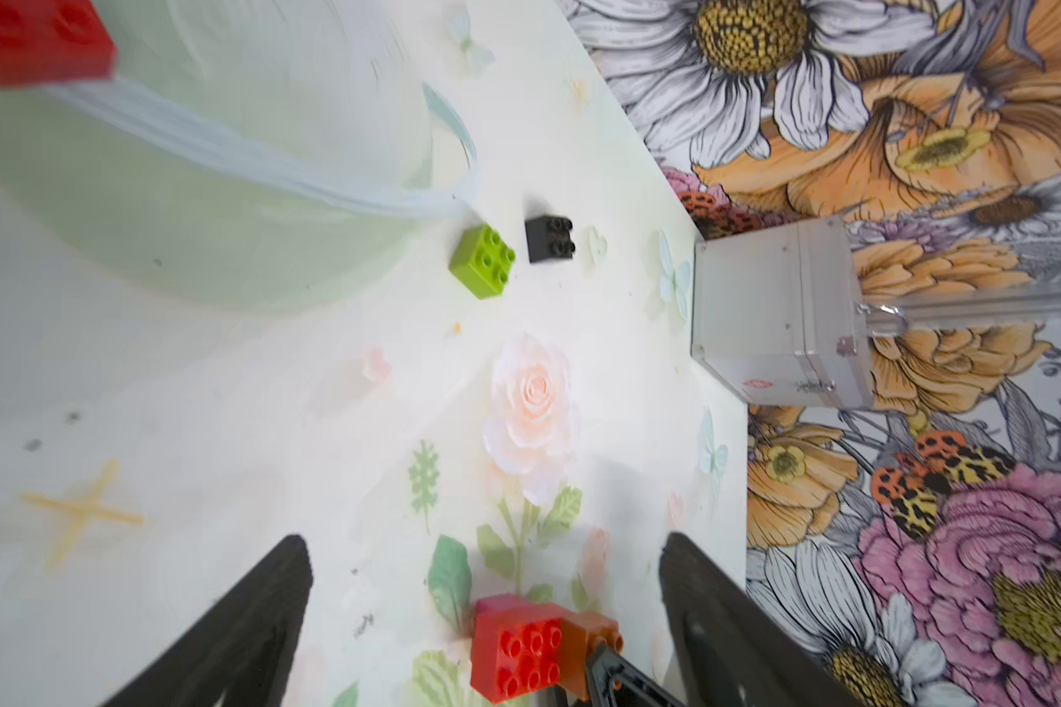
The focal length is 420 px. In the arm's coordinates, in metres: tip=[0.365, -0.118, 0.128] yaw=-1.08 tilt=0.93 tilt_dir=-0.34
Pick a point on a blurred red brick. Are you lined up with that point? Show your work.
Blurred red brick: at (22, 19)
Going straight down, the gripper lands at: (286, 466)
Offset right in the image ≈ -0.088 m
Offset up in the image ≈ 0.138 m
Image right, in the arm's axes = (cos(yaw), sin(yaw)) = (cos(-1.08), sin(-1.08)) = (0.471, -0.882)
Image up, in the arm's axes = (-sin(yaw), cos(yaw)) = (0.882, 0.471)
Move = offset right · image right + offset up · image up = -0.088 · (0.471, -0.882) + 0.138 · (0.882, 0.471) = (0.080, 0.143) m
Goal = tip + move = (0.365, -0.118) + (0.080, 0.143) = (0.445, 0.025) m
Distance to move = √(0.080² + 0.143²) = 0.164 m
Lined up (within 0.02 m)? 0.164 ≥ 0.02, so no
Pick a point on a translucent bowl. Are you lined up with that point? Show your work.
Translucent bowl: at (292, 174)
Going straight down, the gripper lands at: (286, 466)
Offset right in the image ≈ -0.002 m
Offset up in the image ≈ 0.126 m
Image right, in the arm's axes = (cos(yaw), sin(yaw)) = (cos(-1.08), sin(-1.08)) = (0.471, -0.882)
Image up, in the arm's axes = (-sin(yaw), cos(yaw)) = (0.882, 0.471)
Move = offset right · image right + offset up · image up = -0.002 · (0.471, -0.882) + 0.126 · (0.882, 0.471) = (0.110, 0.061) m
Goal = tip + move = (0.365, -0.118) + (0.110, 0.061) = (0.475, -0.057) m
Distance to move = √(0.110² + 0.061²) = 0.126 m
Lined up (within 0.02 m)? 0.126 ≥ 0.02, so no
